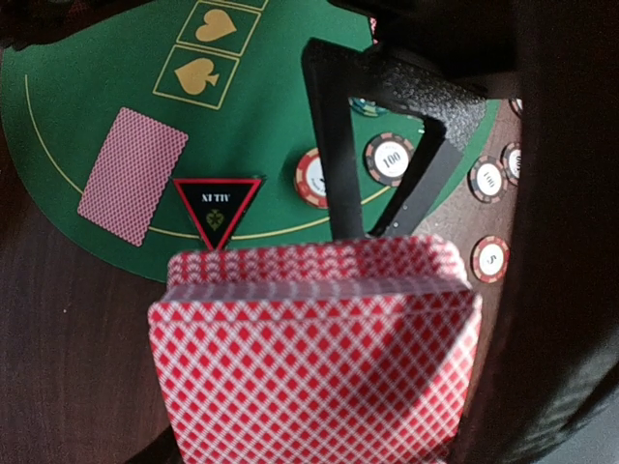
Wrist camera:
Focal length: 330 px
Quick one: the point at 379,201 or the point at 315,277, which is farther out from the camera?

The point at 379,201

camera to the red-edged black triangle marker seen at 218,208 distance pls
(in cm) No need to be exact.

~21 centimeters

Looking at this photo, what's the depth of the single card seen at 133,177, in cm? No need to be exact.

~21 centimeters

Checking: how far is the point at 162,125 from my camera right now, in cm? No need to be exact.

~21 centimeters

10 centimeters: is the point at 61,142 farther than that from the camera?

Yes

